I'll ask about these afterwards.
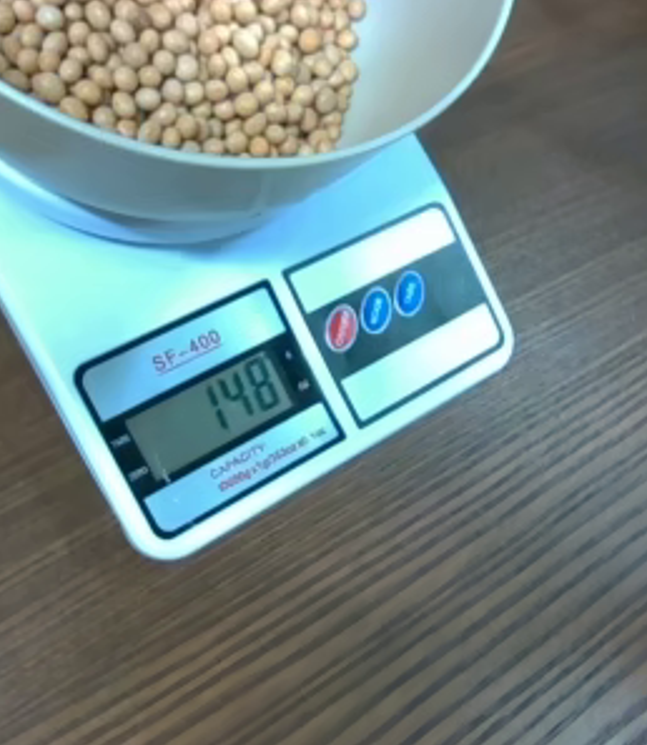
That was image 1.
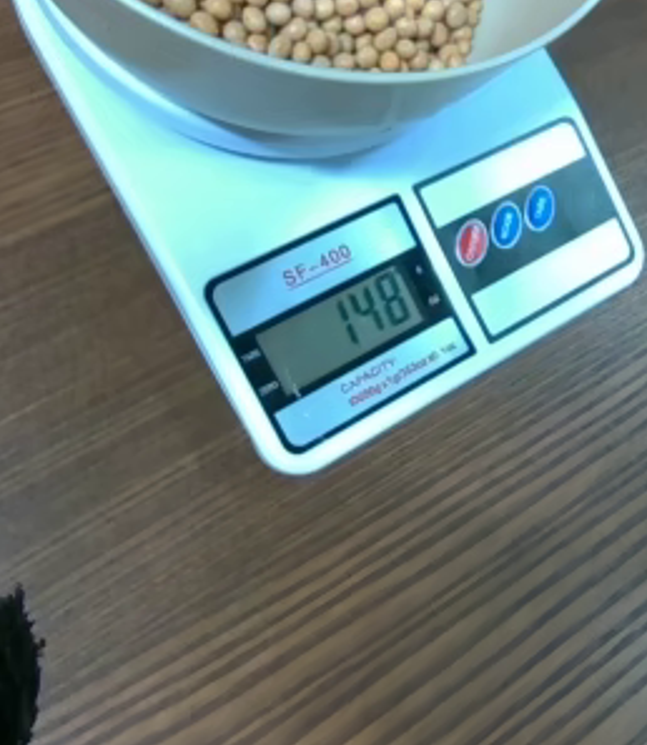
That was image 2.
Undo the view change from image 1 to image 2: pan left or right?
Right
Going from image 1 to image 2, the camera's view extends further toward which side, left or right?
Left
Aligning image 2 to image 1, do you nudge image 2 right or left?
Left
